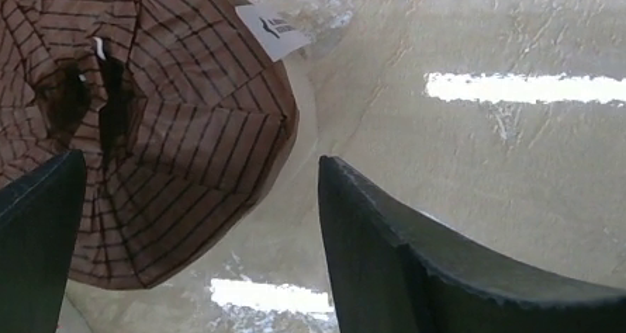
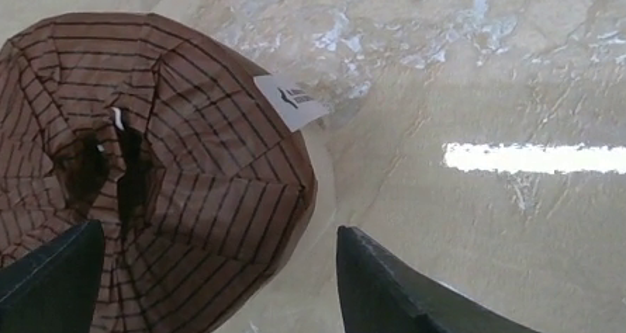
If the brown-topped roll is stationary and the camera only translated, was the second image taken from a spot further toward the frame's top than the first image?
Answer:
yes
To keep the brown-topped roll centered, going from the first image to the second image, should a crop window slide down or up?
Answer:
down
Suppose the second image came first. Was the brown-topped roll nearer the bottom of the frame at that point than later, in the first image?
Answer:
yes
